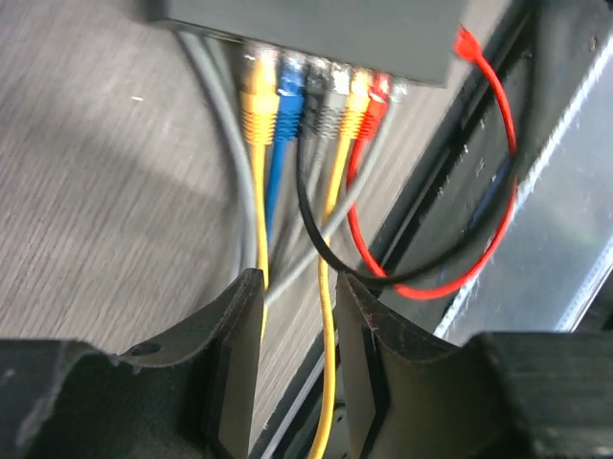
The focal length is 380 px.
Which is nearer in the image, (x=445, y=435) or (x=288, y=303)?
(x=445, y=435)

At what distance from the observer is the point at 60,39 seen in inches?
5.14

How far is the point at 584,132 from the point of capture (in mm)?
396

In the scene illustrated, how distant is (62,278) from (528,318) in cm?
54.2

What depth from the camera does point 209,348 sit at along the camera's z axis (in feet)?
0.24

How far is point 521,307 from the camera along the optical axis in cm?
47.6

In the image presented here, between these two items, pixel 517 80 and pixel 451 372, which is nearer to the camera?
pixel 451 372

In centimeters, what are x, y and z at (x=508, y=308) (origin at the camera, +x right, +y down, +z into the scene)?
(24.3, 9.3, 45.3)

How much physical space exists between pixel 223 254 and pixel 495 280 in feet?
1.06

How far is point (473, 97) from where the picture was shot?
0.28 m

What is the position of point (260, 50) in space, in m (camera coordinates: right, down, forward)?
(-0.019, -0.073, 0.150)

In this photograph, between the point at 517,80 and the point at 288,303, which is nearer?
the point at 288,303

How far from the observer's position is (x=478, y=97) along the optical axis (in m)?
0.29

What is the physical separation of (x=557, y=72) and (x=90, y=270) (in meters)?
0.38

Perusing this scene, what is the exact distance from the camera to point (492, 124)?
0.30 meters

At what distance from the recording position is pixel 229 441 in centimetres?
8.2

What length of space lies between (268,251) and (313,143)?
6.7 centimetres

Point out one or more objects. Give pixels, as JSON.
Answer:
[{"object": "yellow cable", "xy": [328, 363]}]
